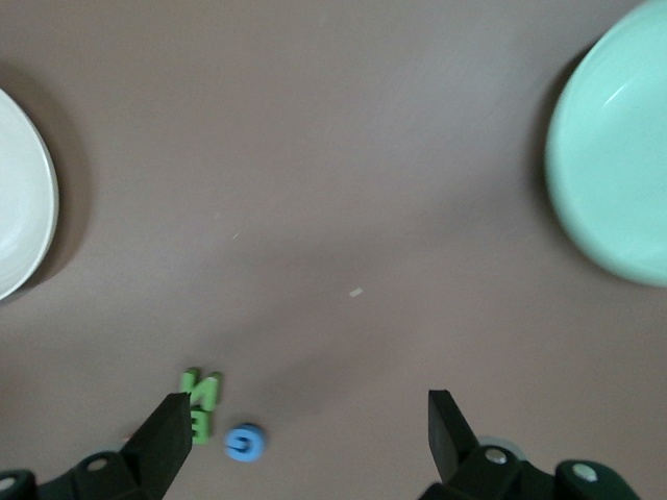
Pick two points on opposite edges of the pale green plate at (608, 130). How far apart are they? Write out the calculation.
Real size ≈ 16.8 cm
Edge pixels: (606, 33), (606, 269)
Size in the image = 269 - 33 = 236 px
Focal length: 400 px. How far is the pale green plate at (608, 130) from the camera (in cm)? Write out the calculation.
Distance = focal length × real size / size in the image = 400 × 16.8 / 236 = 28.5 cm
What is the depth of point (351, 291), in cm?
33.5
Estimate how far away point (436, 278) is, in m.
0.329
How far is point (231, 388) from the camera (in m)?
0.354
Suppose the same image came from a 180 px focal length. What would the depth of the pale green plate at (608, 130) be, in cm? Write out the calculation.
Distance = focal length × real size / size in the image = 180 × 16.8 / 236 = 12.8 cm
